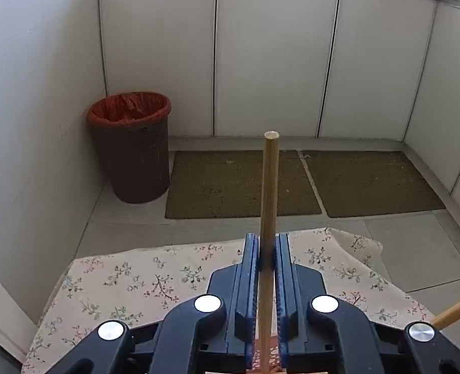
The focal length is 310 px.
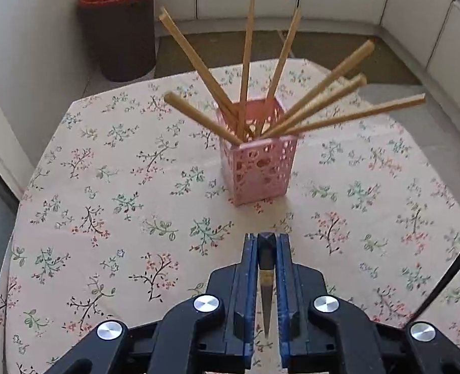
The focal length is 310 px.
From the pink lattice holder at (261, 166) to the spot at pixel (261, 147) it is 3.3 cm.
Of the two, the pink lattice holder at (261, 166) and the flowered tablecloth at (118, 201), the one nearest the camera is the pink lattice holder.
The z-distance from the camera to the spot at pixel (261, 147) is 30.3 cm.
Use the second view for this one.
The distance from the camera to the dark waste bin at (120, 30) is 82.9 cm.
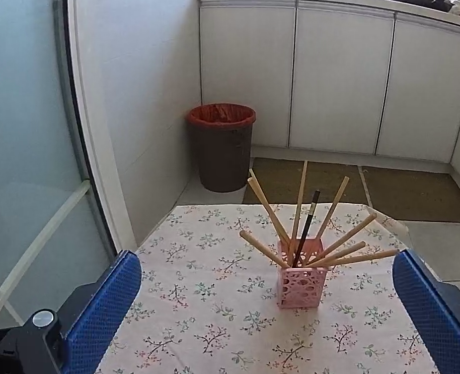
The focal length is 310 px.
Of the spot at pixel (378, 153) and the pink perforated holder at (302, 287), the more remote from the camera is the spot at pixel (378, 153).
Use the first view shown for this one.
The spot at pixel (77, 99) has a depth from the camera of 82.3 cm.
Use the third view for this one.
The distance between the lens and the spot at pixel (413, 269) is 8.7 cm.
